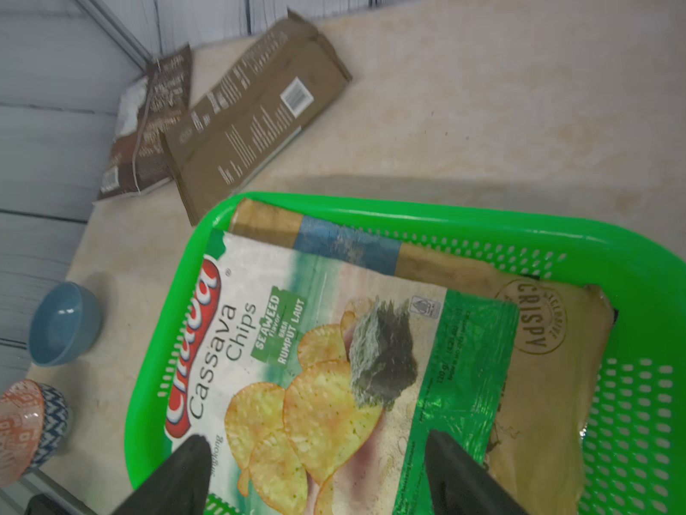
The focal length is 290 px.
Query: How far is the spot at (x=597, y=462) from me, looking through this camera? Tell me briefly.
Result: From the viewpoint of this photo, the spot at (x=597, y=462) is 0.190 meters away.
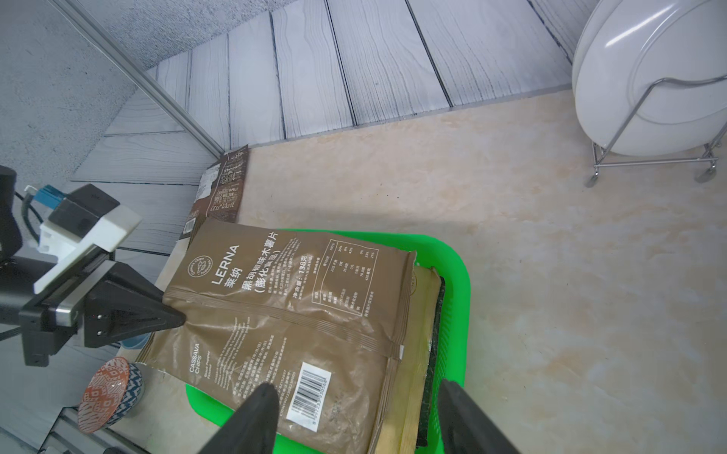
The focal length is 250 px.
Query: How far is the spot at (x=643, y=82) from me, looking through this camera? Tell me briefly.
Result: From the viewpoint of this photo, the spot at (x=643, y=82) is 0.273 meters away.
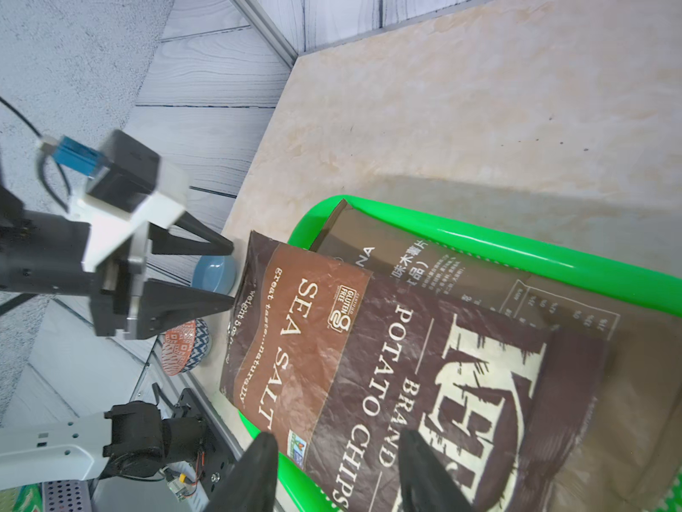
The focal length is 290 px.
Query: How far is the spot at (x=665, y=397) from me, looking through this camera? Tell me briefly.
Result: From the viewpoint of this photo, the spot at (x=665, y=397) is 0.141 meters away.
